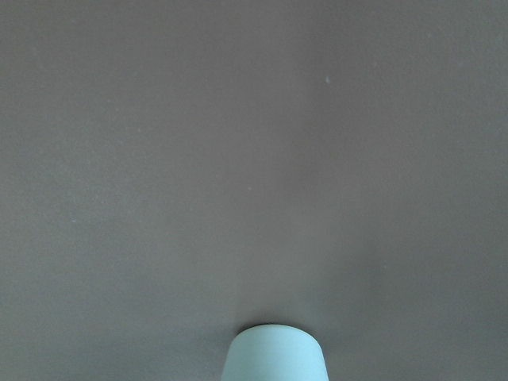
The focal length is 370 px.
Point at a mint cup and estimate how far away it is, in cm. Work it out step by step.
Location: (268, 352)
Endpoints: (228, 352), (321, 352)
Span in the image = 321 - 228 = 93 px
Actual span ≈ 5.5 cm
Depth = focal length × actual span / span in the image = 370 × 5.5 / 93 = 21.9 cm
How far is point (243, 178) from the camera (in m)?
0.156
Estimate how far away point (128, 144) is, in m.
0.149
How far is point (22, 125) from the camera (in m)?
0.146
